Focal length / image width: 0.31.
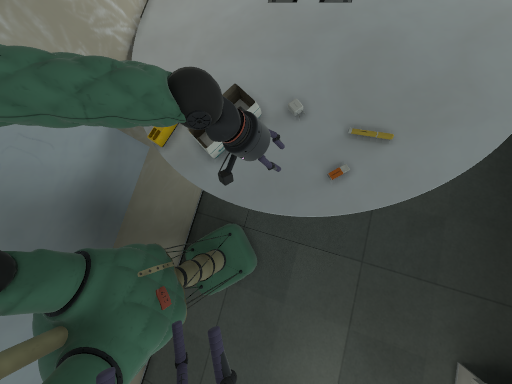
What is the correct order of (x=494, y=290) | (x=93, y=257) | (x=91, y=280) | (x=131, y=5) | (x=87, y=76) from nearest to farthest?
(x=87, y=76), (x=91, y=280), (x=93, y=257), (x=131, y=5), (x=494, y=290)

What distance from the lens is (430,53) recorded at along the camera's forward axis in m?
0.559

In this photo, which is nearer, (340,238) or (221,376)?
(221,376)

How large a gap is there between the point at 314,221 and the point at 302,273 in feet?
1.438

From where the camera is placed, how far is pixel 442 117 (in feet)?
1.707

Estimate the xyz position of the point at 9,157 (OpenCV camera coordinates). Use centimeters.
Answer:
(-77.6, -10.9, 56.5)

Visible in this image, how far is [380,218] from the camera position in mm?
1440

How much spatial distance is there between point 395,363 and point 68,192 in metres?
2.189

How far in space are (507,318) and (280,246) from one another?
1553 millimetres

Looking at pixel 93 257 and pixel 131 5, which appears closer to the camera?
pixel 93 257

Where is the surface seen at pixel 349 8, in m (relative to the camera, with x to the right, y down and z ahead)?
(0.333, -0.654, 0.639)

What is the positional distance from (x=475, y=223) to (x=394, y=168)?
1.482 m

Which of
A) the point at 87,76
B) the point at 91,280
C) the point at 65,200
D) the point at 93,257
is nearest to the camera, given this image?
the point at 87,76

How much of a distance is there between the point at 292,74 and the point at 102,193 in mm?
989

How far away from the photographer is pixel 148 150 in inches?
41.26

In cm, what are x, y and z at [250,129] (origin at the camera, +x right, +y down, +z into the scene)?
(-1.0, -10.8, 31.0)

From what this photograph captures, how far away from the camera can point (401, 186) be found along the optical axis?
1.669 ft

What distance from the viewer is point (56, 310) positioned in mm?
459

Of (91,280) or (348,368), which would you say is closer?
(91,280)

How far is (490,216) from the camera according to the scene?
1.309 meters

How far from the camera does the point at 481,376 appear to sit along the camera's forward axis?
117.1cm

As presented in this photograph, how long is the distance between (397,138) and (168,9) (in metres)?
1.089

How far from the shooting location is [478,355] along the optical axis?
1191mm
